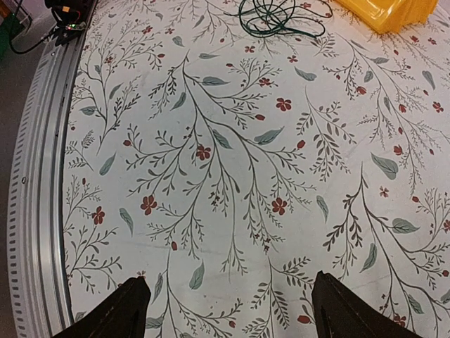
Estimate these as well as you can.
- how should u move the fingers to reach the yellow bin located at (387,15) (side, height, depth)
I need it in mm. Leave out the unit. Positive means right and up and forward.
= (201, 169, 207)
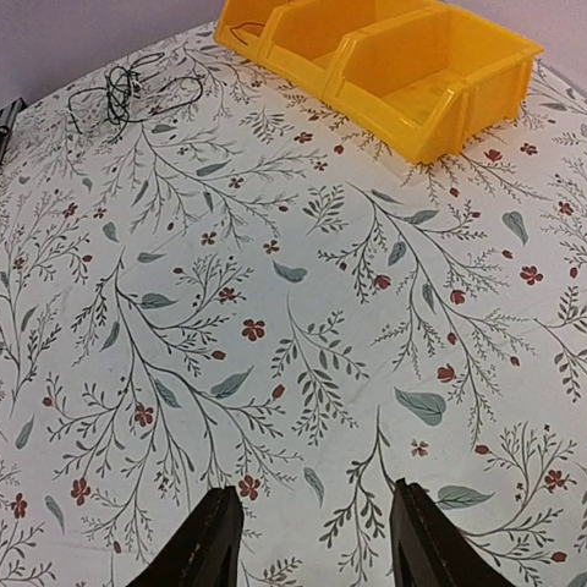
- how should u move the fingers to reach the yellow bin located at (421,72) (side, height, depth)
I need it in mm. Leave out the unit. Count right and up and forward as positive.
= (121, 131, 390)
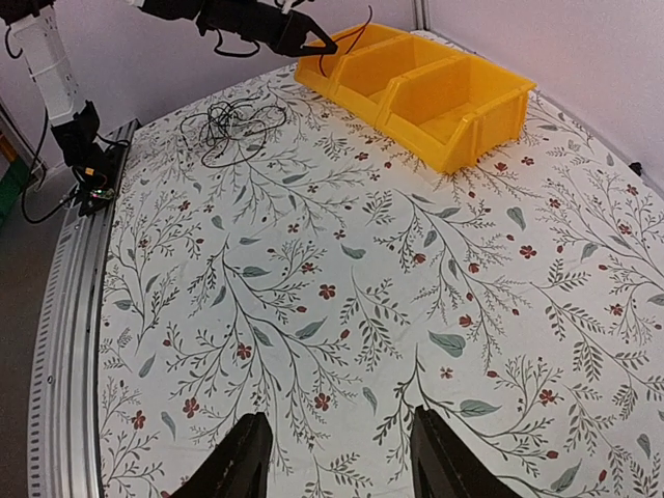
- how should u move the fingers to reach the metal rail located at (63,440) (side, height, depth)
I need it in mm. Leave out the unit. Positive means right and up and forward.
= (-297, -220, 93)
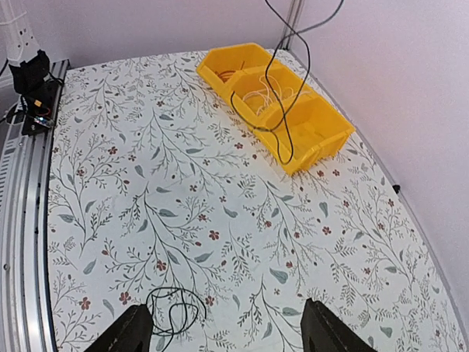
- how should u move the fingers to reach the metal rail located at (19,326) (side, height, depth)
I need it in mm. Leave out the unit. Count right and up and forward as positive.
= (-306, -230, 97)
